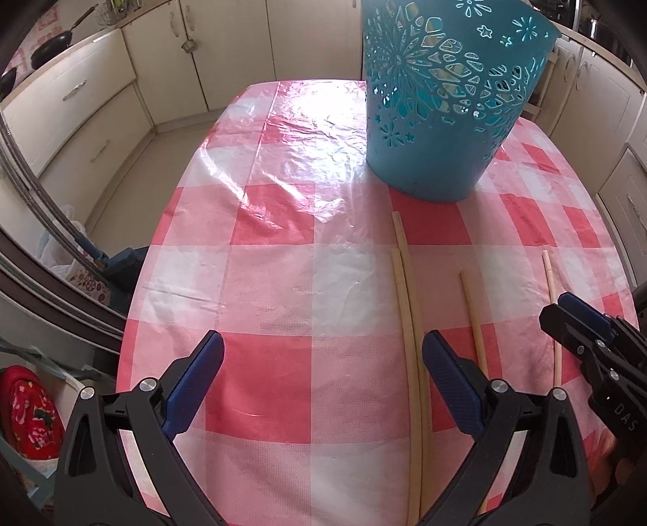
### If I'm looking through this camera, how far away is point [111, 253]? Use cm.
Approx. 69.4 centimeters

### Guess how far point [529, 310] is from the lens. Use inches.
Approx. 4.9 inches

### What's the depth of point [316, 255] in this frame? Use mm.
Approx. 150 millimeters

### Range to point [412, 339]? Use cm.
Approx. 12.3 centimeters

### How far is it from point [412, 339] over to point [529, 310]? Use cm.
Approx. 9.5 centimeters

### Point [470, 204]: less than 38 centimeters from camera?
Yes

